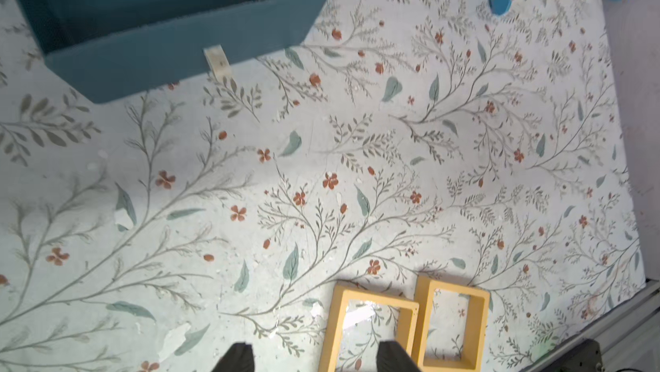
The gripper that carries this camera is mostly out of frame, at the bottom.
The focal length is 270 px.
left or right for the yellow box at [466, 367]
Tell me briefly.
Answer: Right.
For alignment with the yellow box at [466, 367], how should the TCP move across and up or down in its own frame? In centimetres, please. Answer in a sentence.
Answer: You'd move 16.4 cm to the right and 20.3 cm down.
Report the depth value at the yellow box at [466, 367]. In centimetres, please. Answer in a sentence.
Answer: The depth is 30.3 cm.
